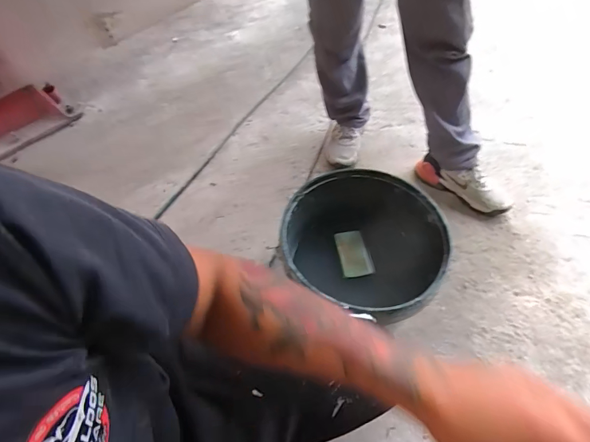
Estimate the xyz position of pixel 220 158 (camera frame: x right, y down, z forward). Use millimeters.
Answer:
(-245, -205, 1237)

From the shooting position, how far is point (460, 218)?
1.067m

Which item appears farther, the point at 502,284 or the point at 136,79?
the point at 136,79

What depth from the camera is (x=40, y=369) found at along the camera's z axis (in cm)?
19.6

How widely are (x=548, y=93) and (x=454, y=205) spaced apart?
728 millimetres

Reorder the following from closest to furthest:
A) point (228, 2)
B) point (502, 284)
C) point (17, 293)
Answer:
point (17, 293) < point (502, 284) < point (228, 2)

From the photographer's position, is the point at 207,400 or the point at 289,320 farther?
the point at 207,400

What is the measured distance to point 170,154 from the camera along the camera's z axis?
1.254 m

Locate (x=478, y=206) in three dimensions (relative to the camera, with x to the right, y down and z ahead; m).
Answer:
(0.520, -0.040, 1.069)

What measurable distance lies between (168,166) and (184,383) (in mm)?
893

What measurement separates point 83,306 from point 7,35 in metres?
1.175

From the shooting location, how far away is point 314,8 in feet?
2.890

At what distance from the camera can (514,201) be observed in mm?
1079

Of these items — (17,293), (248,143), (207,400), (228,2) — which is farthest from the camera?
(228,2)

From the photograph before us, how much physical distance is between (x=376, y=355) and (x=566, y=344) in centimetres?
82.6

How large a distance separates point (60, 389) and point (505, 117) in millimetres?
1466

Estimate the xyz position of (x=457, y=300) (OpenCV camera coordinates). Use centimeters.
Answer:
(40.7, 19.9, 94.2)

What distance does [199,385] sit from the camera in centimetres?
45.8

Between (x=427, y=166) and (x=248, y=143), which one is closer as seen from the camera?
(x=427, y=166)

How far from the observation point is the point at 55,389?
0.672 feet

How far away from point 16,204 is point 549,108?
162.0 centimetres

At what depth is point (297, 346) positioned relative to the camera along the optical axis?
31.1cm

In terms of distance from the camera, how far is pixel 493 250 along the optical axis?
3.302ft
